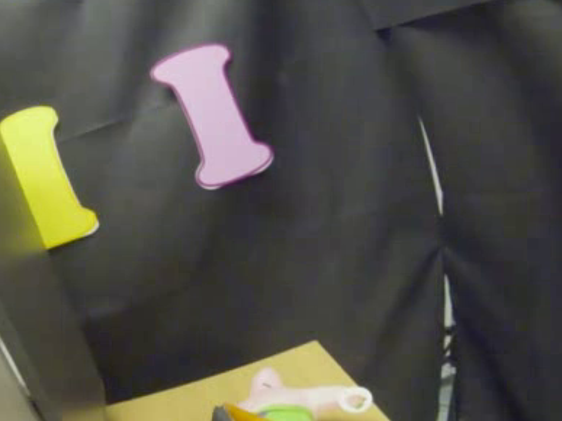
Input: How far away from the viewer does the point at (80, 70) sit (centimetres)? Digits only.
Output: 84.7
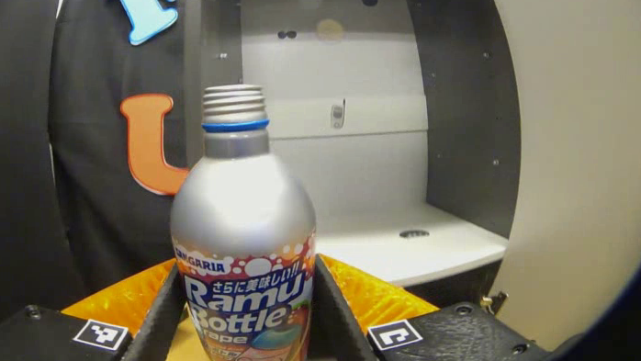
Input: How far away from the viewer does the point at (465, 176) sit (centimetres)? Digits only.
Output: 44.0
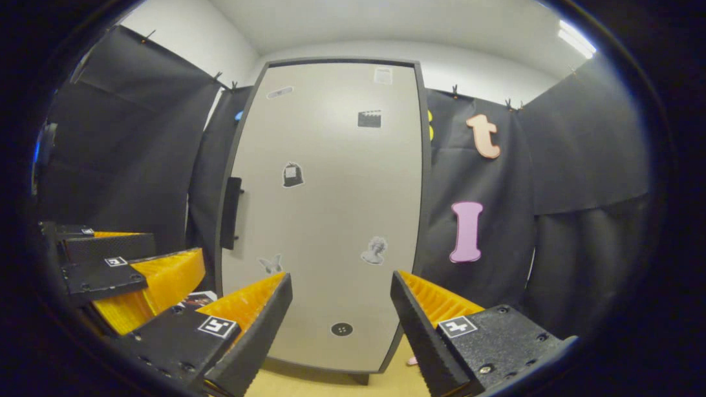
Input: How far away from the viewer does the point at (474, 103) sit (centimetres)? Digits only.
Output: 85.9
